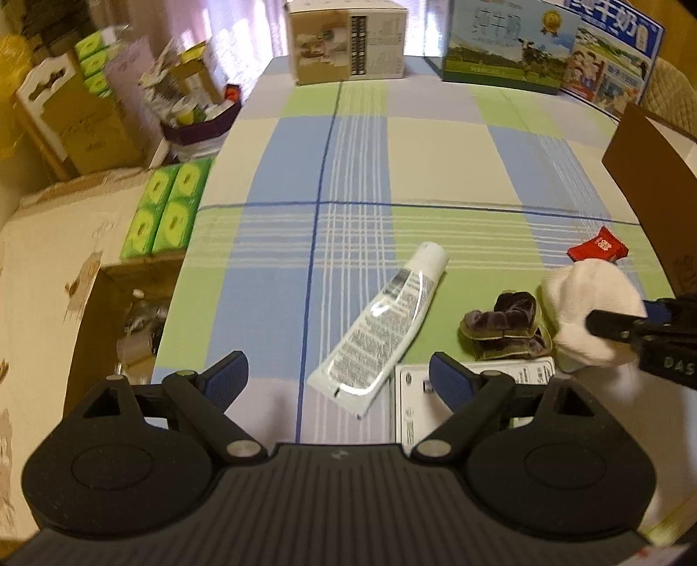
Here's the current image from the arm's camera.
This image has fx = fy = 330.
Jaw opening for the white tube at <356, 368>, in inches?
~1.6in.
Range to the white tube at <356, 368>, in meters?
~0.219m.
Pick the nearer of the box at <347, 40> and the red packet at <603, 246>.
The red packet.
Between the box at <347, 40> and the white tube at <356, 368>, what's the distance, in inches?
~18.1in.
